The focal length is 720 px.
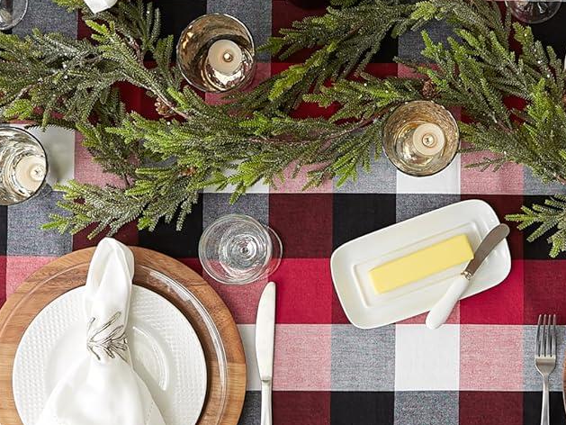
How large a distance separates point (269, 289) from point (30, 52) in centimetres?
56

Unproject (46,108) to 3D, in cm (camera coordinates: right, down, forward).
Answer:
(-38, -17, 127)

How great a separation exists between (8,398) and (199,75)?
63cm

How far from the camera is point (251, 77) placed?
125 cm

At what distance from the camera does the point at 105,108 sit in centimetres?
130

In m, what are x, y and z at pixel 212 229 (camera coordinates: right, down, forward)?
(-0.11, 0.03, 1.24)

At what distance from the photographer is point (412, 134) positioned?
1.18 m

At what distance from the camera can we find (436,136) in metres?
1.17

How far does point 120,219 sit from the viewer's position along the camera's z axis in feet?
4.11

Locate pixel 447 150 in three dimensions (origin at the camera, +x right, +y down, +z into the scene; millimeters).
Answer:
(262, -98, 1127)

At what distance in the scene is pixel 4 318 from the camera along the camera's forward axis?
130cm

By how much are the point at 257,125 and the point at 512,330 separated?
0.54 metres

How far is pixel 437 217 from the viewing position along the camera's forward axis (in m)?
1.20

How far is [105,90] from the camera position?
129 cm

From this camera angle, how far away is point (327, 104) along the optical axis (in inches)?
47.0

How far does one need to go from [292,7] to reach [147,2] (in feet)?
0.83

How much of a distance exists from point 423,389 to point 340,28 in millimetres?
625

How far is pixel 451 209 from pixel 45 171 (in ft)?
2.24
